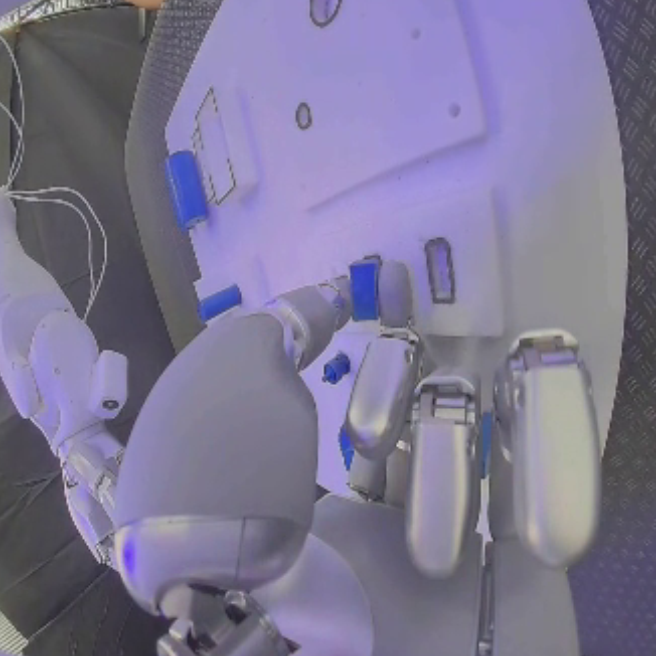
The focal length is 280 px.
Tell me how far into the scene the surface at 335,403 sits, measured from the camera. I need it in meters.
About 0.218 m from the camera.
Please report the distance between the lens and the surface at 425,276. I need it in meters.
0.120 m or so.
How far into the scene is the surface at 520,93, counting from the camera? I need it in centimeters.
I'd say 7.3 cm.
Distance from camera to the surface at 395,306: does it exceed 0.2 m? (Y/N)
N
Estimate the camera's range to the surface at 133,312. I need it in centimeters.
About 92.2 cm.
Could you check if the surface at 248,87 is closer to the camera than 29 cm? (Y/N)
Y
